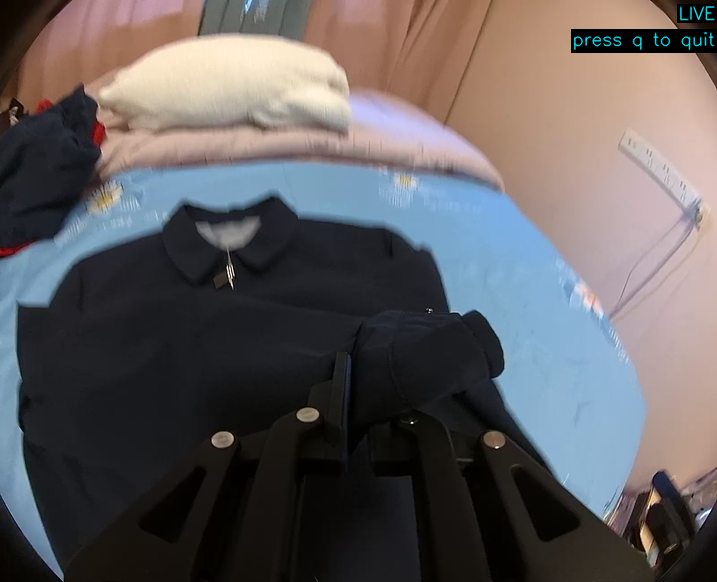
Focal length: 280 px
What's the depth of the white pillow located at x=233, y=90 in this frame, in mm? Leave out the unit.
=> 335
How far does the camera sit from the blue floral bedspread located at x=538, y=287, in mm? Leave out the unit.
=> 453
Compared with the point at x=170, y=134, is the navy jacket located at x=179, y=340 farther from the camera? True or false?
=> false
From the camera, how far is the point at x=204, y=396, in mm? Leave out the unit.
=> 181
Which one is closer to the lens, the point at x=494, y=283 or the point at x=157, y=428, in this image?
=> point at x=157, y=428
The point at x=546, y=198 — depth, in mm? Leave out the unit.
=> 862
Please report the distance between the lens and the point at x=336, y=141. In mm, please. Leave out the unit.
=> 490
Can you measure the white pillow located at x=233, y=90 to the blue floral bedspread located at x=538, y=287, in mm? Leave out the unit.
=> 664
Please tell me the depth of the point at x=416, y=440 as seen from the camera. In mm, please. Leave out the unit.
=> 70
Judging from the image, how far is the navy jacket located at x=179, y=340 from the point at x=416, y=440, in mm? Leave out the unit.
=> 225
